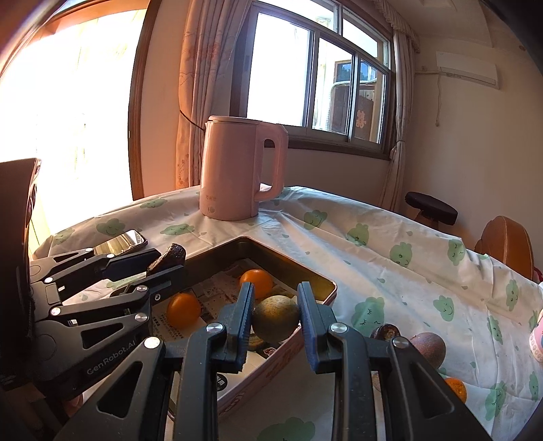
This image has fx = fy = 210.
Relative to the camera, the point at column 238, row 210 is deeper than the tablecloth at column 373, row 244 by 73 millimetres.
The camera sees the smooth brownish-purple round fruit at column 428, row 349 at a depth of 130 millimetres.
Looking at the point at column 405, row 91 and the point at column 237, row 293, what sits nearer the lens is the point at column 237, row 293.
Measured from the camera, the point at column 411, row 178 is 1998 millimetres away.
